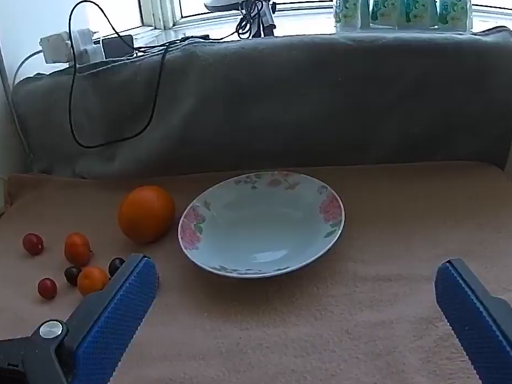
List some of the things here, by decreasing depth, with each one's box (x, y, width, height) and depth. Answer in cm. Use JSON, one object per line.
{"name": "white power adapter", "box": [39, 28, 66, 37], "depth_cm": 43.0}
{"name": "white floral plate", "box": [178, 172, 167, 106], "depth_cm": 38.5}
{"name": "orange fruit", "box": [118, 185, 57, 60], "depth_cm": 35.7}
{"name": "red cherry tomato", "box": [22, 233, 22, 24], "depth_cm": 34.9}
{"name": "orange fruit", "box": [64, 232, 28, 35], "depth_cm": 33.3}
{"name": "orange fruit", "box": [77, 266, 32, 30], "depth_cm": 28.7}
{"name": "red cherry tomato", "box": [37, 278, 20, 22], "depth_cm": 28.6}

